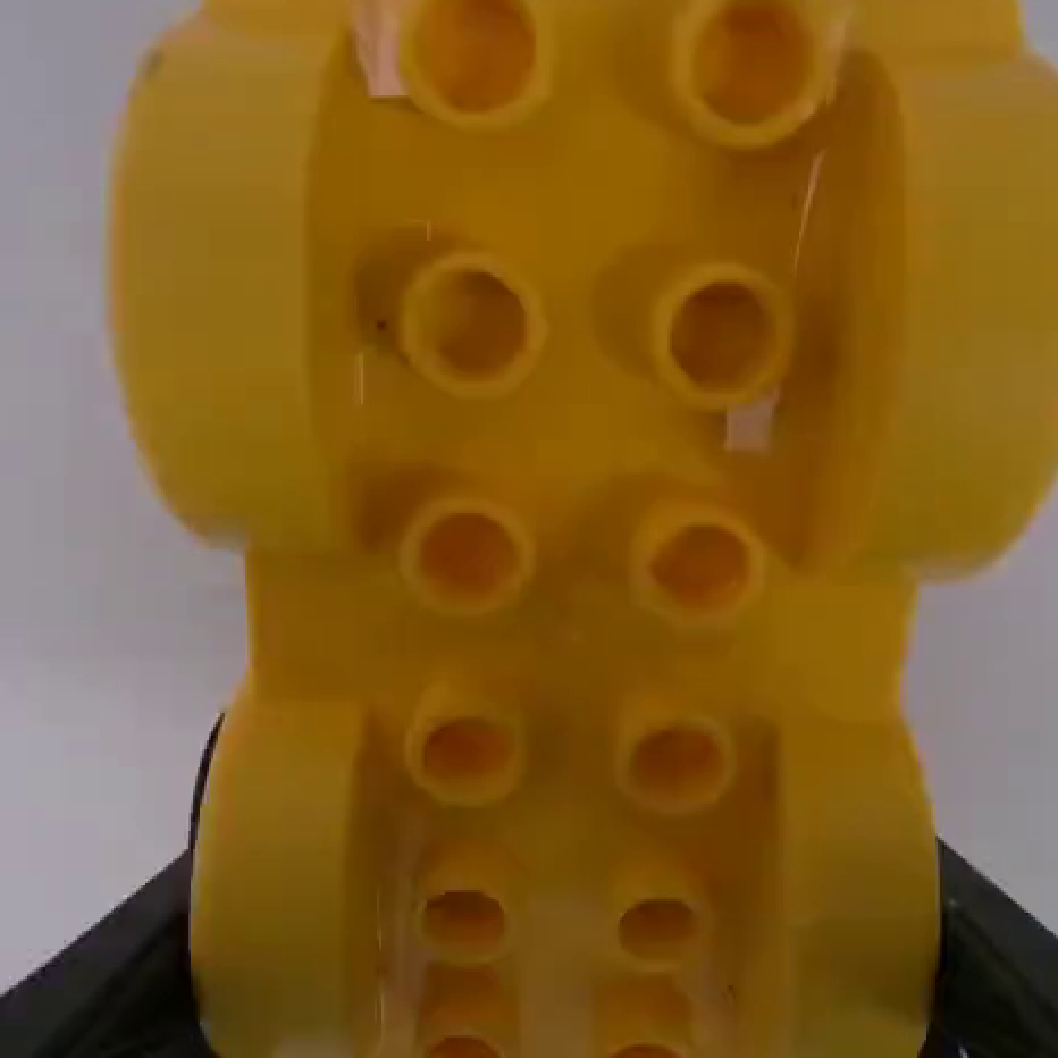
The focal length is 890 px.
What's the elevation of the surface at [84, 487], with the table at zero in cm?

Around 0.0 cm

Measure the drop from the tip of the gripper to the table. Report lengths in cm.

Around 4.5 cm

